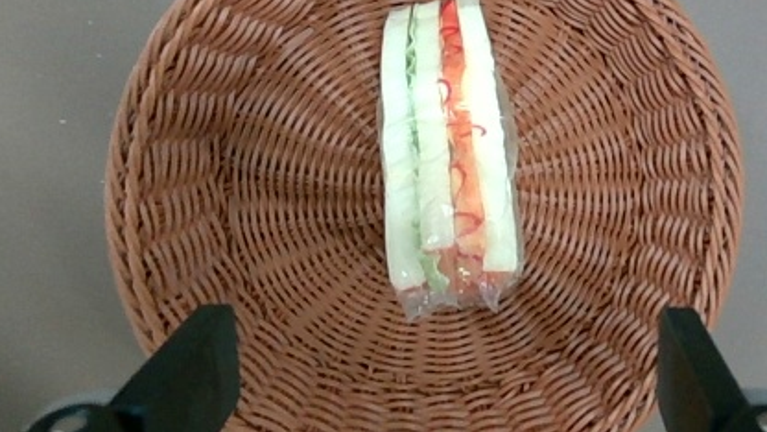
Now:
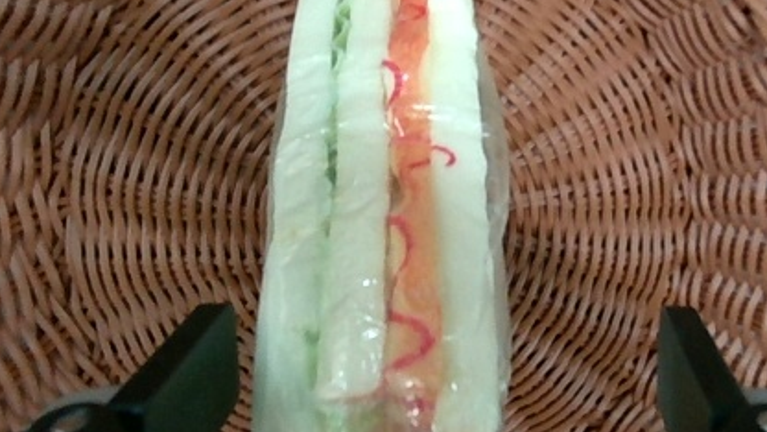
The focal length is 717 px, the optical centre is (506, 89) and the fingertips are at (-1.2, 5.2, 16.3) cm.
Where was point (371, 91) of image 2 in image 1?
[433, 97]
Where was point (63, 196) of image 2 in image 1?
[227, 182]
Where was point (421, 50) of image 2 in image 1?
[461, 72]
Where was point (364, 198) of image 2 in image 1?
[436, 153]
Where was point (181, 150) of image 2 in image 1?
[303, 147]
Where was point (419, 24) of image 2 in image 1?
[458, 57]
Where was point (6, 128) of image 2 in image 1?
[196, 137]
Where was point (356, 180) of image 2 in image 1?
[431, 144]
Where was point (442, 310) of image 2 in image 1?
[484, 207]
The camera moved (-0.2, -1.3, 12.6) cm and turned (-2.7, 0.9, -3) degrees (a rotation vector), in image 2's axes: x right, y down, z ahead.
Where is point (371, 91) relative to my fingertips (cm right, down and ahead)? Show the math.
In image 1: (433, 97)
Lens distortion: small
Without the rotation = (433, 97) rotated by (2.7, -0.9, 3) degrees = (422, 59)
Shift in x = 422 - 371 = 51 px
Pixels from centre = 422 - 506 = -84 px
Depth = (focal length · move right - pixels from centre · move ahead) / shift = (717 · (-0.2) - (-84) · 12.6) / 51 = (-143.4 - (-1058.4)) / 51 = 915 / 51 = 17.9 cm
Right of the camera = (x - centre x) · depth / focal length = (371 - 506) · 17.9 / 717 = -3.4 cm
Down from the camera = (y - centre y) · depth / focal length = (91 - 89) · 17.9 / 717 = 0.0 cm
From the fingertips = (right, down, depth) - fingertips = (-3.4, 0.0, 17.9) - (-1.2, 5.2, 16.3) = (-2.2, -5.2, 1.6) cm
If I closed now, would that point be between the fingertips? no
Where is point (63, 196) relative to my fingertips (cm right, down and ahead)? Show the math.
In image 1: (227, 182)
Lens distortion: small
Without the rotation = (227, 182) rotated by (2.7, -0.9, 3) degrees = (212, 133)
Shift in x = 212 - 63 = 149 px
Pixels from centre = 212 - 506 = -294 px
Depth = (focal length · move right - pixels from centre · move ahead) / shift = (717 · (-0.2) - (-294) · 12.6) / 149 = (-143.4 - (-3704.4)) / 149 = 3561 / 149 = 23.9 cm
Right of the camera = (x - centre x) · depth / focal length = (63 - 506) · 23.9 / 717 = -14.8 cm
Down from the camera = (y - centre y) · depth / focal length = (196 - 89) · 23.9 / 717 = 3.6 cm
From the fingertips = (right, down, depth) - fingertips = (-14.8, 3.6, 23.9) - (-1.2, 5.2, 16.3) = (-13.6, -1.6, 7.6) cm
If I closed now, would that point be between the fingertips? no
